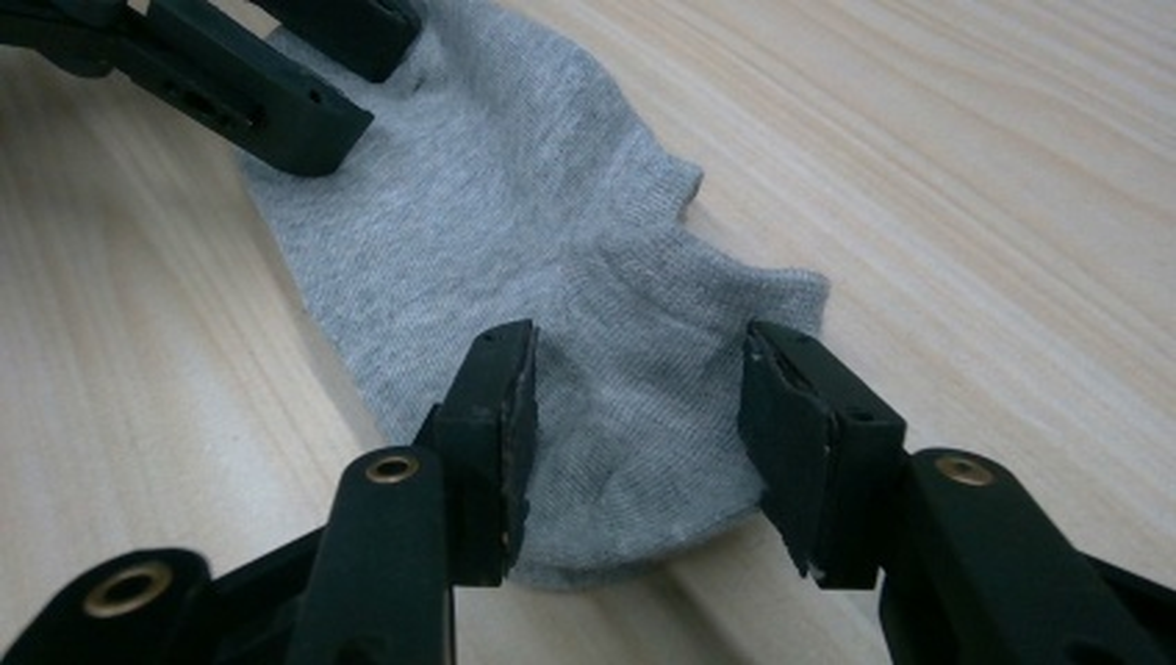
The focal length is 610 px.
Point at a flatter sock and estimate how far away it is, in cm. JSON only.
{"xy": [492, 217], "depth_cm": 11.9}
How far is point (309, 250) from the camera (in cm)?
12.2
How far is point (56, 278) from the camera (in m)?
0.142
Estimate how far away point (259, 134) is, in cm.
12.4
